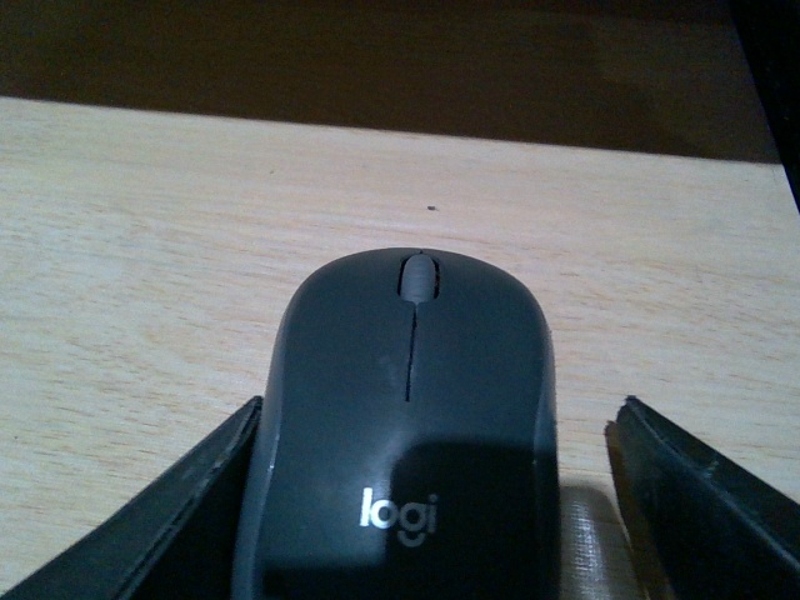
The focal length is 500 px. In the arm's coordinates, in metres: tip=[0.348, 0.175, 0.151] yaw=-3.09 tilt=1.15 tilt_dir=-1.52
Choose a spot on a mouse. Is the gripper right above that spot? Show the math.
Mouse: at (414, 414)
Where the gripper would land: (439, 417)
Offset right in the image ≈ -0.005 m
Offset up in the image ≈ -0.007 m
Image right, in the arm's axes = (cos(yaw), sin(yaw)) = (cos(-3.09), sin(-3.09)) = (-0.999, -0.052)
Image up, in the arm's axes = (-sin(yaw), cos(yaw)) = (0.052, -0.999)
Move = offset right × image right + offset up × image up = -0.005 × (-0.999, -0.052) + (-0.007) × (0.052, -0.999) = (0.005, 0.007) m
Target = tip + move = (0.348, 0.175) + (0.005, 0.007) = (0.353, 0.182) m
Length of the move = √(0.005² + 0.007²) = 0.009 m
Lined up (within 0.02 m)? 0.009 < 0.02, so yes
